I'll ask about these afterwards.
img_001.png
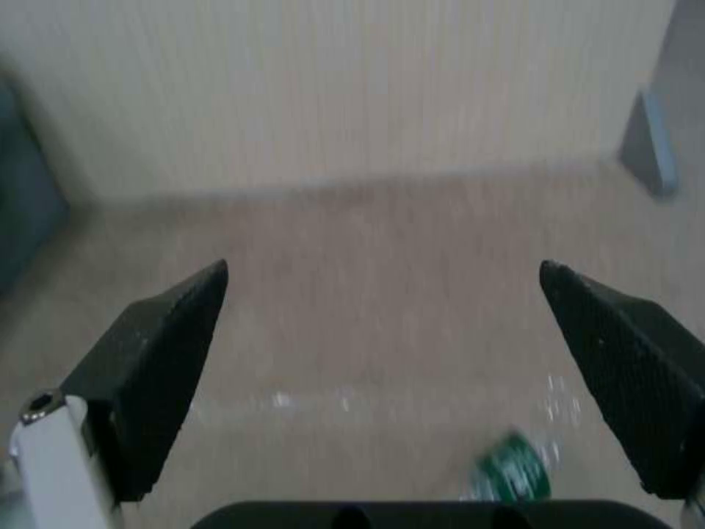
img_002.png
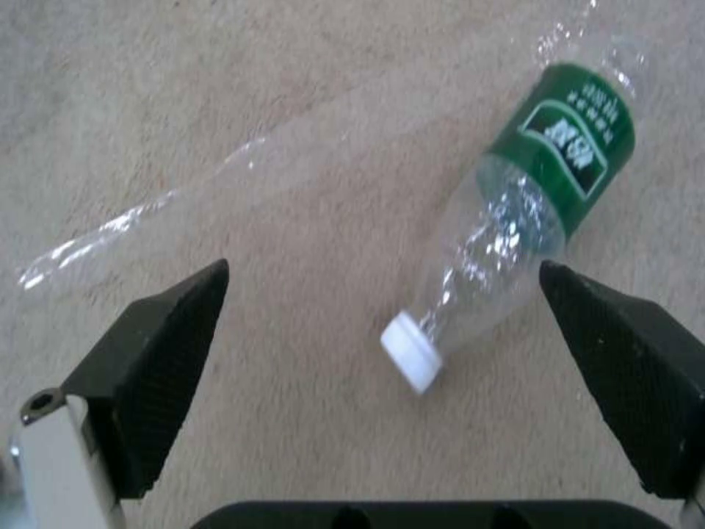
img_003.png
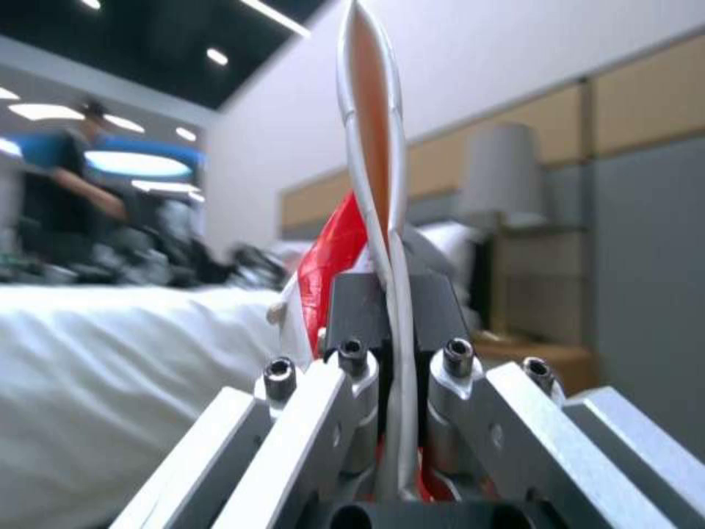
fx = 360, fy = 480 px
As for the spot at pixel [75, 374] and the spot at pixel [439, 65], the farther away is the spot at pixel [439, 65].
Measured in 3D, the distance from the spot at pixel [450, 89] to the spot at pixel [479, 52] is 4.9 in.
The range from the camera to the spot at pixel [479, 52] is 47.5 in.
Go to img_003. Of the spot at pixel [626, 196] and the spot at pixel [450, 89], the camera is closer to the spot at pixel [626, 196].
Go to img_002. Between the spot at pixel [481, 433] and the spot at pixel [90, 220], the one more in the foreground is the spot at pixel [481, 433].
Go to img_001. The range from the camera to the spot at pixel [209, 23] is 23.9 in.
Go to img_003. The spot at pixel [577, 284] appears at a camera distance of 42.7 in.
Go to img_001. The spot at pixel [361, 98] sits 26.8 in from the camera.
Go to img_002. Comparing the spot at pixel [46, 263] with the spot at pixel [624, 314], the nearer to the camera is the spot at pixel [624, 314].
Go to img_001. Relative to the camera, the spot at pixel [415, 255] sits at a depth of 21.0 in.
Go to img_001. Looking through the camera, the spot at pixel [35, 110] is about 26.7 in away.
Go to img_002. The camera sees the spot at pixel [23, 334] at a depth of 10.2 in.
